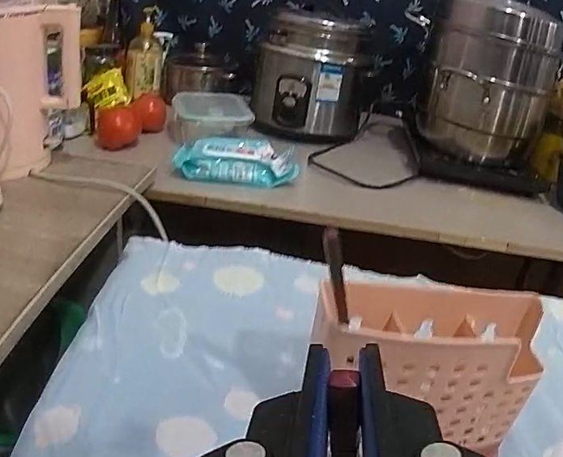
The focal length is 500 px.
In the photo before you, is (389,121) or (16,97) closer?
(16,97)

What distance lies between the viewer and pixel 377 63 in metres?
1.220

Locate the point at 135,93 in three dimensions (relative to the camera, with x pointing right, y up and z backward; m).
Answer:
(-0.341, 0.308, -1.088)

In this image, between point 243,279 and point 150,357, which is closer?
point 150,357

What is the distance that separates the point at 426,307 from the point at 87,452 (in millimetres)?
293

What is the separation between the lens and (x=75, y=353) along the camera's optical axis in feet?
1.453

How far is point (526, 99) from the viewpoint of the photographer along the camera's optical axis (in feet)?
2.727

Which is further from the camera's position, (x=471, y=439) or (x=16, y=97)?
(x=16, y=97)

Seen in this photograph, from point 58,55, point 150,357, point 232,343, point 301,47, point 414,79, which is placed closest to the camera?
point 150,357

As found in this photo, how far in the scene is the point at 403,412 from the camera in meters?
0.088

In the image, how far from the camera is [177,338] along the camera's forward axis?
47.9cm

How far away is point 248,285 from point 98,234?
19.2 centimetres

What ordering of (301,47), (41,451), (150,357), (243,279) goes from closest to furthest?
1. (41,451)
2. (150,357)
3. (243,279)
4. (301,47)

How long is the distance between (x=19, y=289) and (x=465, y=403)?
0.420 metres

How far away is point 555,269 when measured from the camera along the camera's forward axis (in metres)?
0.880

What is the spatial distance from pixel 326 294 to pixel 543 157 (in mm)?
910

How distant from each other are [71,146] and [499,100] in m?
0.798

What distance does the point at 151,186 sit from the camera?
760 mm

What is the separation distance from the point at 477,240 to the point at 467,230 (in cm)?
2.5

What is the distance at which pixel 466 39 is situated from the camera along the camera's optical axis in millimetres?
816

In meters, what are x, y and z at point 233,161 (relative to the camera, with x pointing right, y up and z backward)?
(-0.077, 0.107, -0.789)

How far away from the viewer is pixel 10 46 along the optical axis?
57.9 cm

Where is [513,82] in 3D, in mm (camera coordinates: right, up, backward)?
(416, 269, -810)
